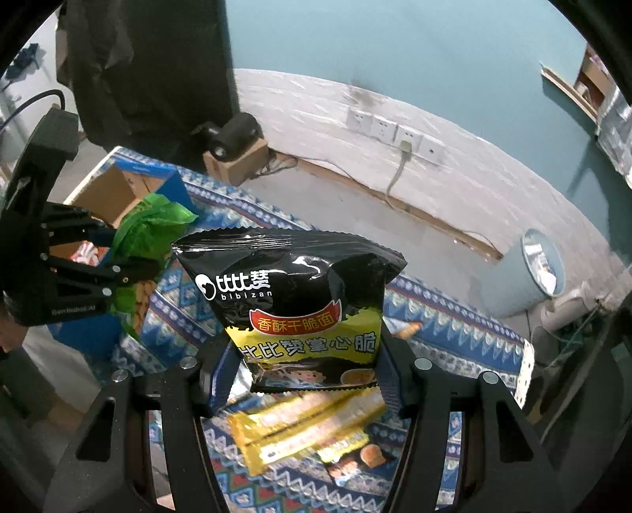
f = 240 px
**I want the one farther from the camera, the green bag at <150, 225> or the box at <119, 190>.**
the box

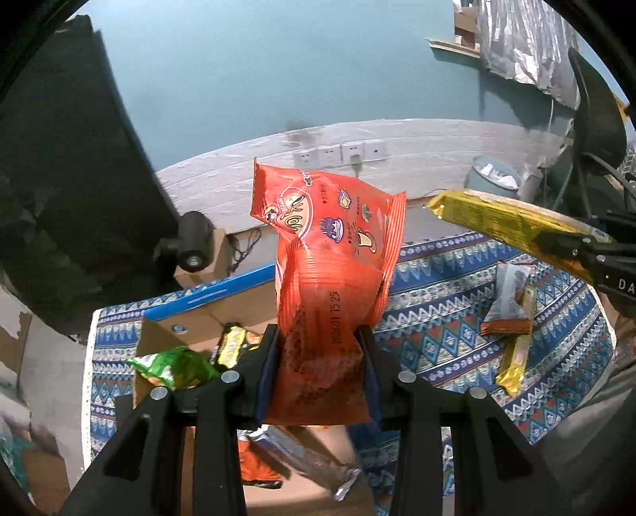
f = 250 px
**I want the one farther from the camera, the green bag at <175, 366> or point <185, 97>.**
point <185, 97>

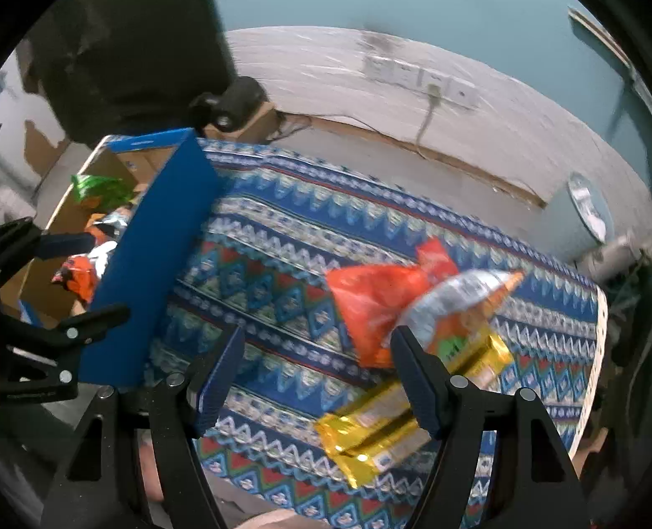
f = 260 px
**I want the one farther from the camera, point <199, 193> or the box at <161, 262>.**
point <199, 193>

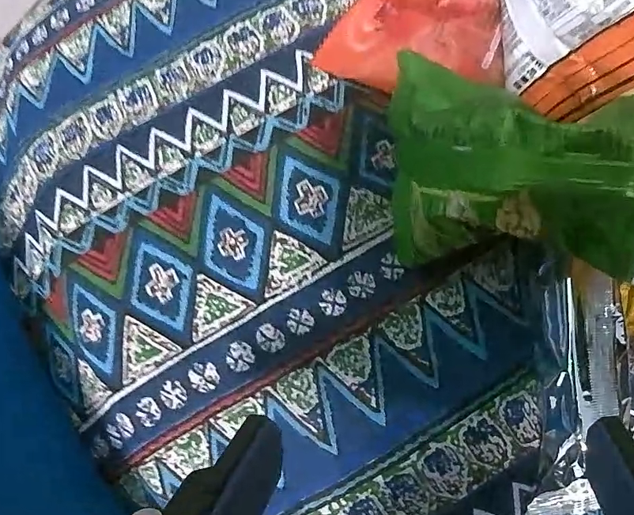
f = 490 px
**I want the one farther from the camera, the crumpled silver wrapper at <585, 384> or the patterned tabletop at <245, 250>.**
the patterned tabletop

